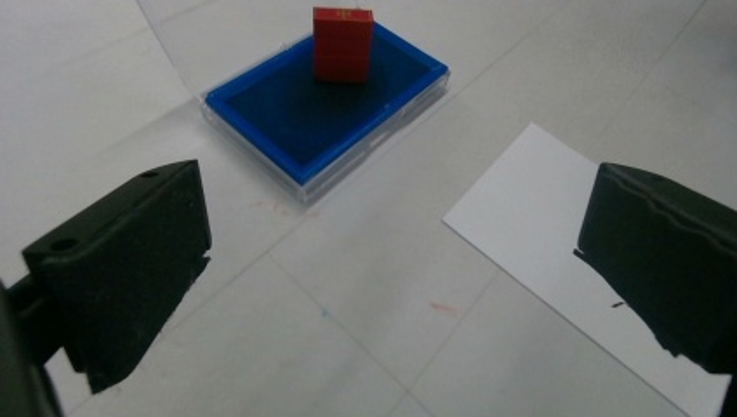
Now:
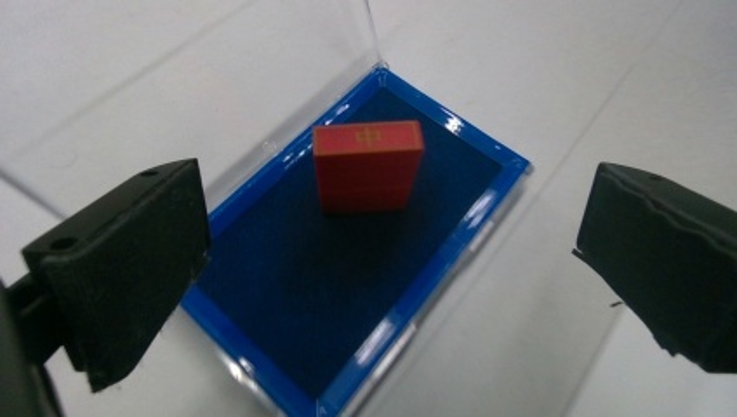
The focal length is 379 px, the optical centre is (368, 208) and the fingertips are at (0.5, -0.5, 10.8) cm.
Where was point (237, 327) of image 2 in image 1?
[257, 130]
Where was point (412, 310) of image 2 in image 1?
[365, 130]
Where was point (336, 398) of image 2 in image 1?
[315, 167]
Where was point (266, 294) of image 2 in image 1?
[276, 117]
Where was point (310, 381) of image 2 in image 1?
[299, 156]
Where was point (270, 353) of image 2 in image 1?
[276, 142]
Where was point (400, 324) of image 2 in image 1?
[358, 136]
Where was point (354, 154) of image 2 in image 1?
[335, 21]
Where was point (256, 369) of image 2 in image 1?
[268, 148]
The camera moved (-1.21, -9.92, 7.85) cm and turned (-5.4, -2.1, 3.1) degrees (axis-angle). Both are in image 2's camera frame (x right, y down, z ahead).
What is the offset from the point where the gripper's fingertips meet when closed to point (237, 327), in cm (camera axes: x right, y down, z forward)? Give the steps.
Same point in image 1: (257, 130)
Lens distortion: small
With the camera's turn undone = (257, 130) rotated by (5.4, 2.1, -3.1) degrees = (264, 99)
Shift in y = 99 - 327 = -228 px
Pixels from centre = 99 - 208 = -109 px
Depth = (focal length * move down - pixels from centre * move ahead) / shift = (379 * (-9.92) - (-109) * 7.85) / (-228) = (-3759.68 - (-855.65)) / (-228) = -2904.03 / (-228) = 12.7 cm
Right of the camera = (x - centre x) * depth / focal length = (237 - 368) * 12.7 / 379 = -4.4 cm
Down from the camera = (y - centre y) * depth / focal length = (327 - 208) * 12.7 / 379 = 4.0 cm
From the fingertips = (right, down, depth) - fingertips = (-4.4, 4.0, 12.7) - (0.5, -0.5, 10.8) = (-4.9, 4.5, 1.9) cm
Between the fingers? no
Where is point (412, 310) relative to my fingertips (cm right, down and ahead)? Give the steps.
Same point in image 1: (365, 130)
Lens distortion: small
With the camera's turn undone = (365, 130) rotated by (5.4, 2.1, -3.1) degrees = (374, 92)
Shift in y = 92 - 310 = -218 px
Pixels from centre = 92 - 208 = -116 px
Depth = (focal length * move down - pixels from centre * move ahead) / shift = (379 * (-9.92) - (-116) * 7.85) / (-218) = (-3759.68 - (-910.6)) / (-218) = -2849.08 / (-218) = 13.1 cm
Right of the camera = (x - centre x) * depth / focal length = (412 - 368) * 13.1 / 379 = 1.5 cm
Down from the camera = (y - centre y) * depth / focal length = (310 - 208) * 13.1 / 379 = 3.5 cm
From the fingertips = (right, down, depth) - fingertips = (1.5, 3.5, 13.1) - (0.5, -0.5, 10.8) = (1.0, 4.0, 2.3) cm
Between the fingers? no
